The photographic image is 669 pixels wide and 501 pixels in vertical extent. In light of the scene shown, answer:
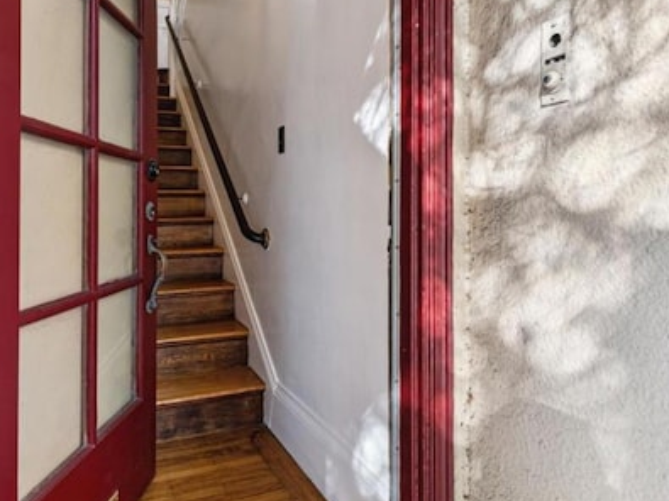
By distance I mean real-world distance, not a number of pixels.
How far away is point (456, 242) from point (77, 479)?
41.0 inches

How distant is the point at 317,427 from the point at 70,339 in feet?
2.89

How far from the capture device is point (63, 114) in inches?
41.5

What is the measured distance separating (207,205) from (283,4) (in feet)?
4.68

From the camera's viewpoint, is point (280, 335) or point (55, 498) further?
point (280, 335)

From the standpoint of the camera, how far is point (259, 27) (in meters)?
2.18

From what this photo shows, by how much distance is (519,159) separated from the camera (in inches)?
35.0

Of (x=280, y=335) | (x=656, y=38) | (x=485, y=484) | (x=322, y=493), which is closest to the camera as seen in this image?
(x=656, y=38)

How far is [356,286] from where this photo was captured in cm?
143

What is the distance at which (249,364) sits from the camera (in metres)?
2.29

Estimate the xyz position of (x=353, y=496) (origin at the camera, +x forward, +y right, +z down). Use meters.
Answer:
(1.46, 0.04, 0.69)

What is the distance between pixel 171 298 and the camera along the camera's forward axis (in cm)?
232

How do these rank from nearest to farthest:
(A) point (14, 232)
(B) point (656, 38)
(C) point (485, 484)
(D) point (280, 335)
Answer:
(B) point (656, 38) → (A) point (14, 232) → (C) point (485, 484) → (D) point (280, 335)

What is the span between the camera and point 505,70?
905 millimetres

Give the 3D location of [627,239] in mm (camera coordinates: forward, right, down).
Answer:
(747, 407, -20)

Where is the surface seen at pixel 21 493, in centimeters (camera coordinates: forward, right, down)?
(97, -65, 50)

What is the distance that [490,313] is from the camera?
3.17 ft

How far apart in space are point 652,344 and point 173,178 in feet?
9.23

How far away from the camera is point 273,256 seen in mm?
2083

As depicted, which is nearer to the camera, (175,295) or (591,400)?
(591,400)

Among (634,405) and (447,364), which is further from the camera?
(447,364)

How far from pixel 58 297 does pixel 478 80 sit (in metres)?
1.02

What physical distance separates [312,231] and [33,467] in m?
1.04
